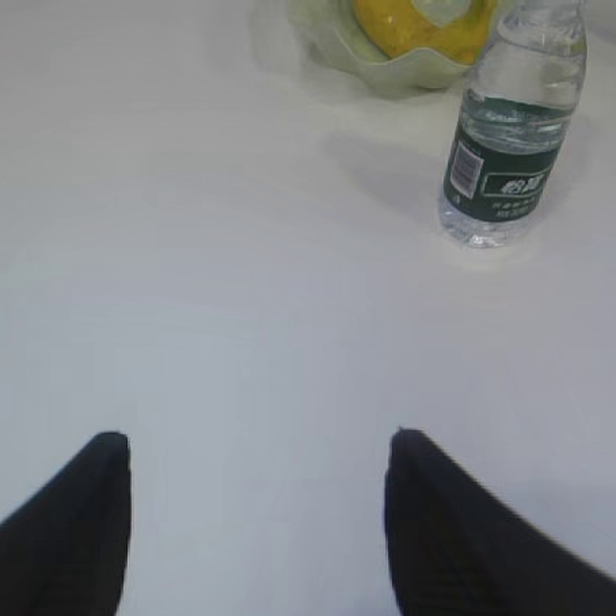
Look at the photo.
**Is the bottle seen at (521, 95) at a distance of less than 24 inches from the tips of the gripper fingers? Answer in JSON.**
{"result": true}

